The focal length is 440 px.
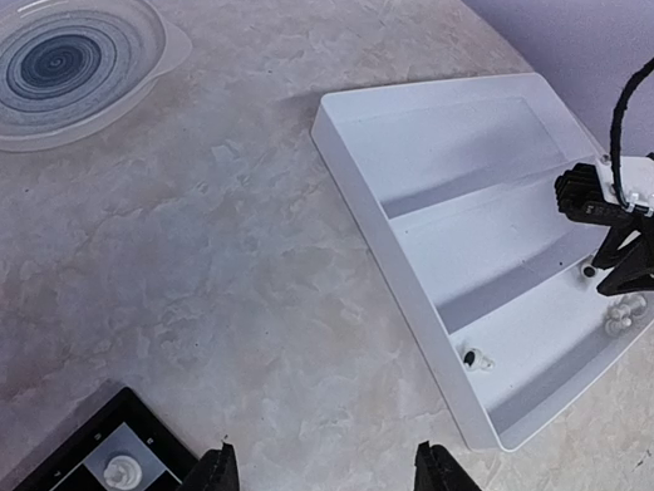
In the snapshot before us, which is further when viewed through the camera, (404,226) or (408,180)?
(408,180)

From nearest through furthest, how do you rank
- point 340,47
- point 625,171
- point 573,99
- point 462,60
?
point 625,171
point 340,47
point 462,60
point 573,99

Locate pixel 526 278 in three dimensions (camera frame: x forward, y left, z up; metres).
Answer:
(0.326, -0.157, -0.025)

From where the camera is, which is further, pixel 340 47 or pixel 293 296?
pixel 340 47

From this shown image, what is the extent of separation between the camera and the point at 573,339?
31.2 centimetres

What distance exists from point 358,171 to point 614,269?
0.688ft

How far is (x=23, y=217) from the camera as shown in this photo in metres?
0.24

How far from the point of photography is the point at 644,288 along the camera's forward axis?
272mm

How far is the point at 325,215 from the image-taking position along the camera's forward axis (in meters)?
0.30

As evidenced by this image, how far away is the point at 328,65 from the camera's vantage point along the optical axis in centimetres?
37.0

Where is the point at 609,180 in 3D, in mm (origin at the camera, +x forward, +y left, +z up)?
(231, -172, 40)

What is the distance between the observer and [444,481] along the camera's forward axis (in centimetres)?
7.5

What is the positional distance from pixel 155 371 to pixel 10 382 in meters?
0.09

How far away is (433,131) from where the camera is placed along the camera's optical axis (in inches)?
14.42

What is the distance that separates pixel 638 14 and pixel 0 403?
2.279ft

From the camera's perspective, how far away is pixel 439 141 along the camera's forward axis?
36.4 cm

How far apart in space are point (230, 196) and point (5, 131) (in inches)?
6.87

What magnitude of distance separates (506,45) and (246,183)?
39.0 cm

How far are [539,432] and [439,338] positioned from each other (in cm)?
11.7

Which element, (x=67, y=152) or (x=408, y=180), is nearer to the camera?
(x=67, y=152)

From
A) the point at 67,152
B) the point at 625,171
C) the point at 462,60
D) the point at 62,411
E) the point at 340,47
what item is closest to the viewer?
the point at 62,411

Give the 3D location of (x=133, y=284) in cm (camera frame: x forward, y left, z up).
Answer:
(24.6, 11.5, -2.3)

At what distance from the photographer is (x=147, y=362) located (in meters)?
0.23
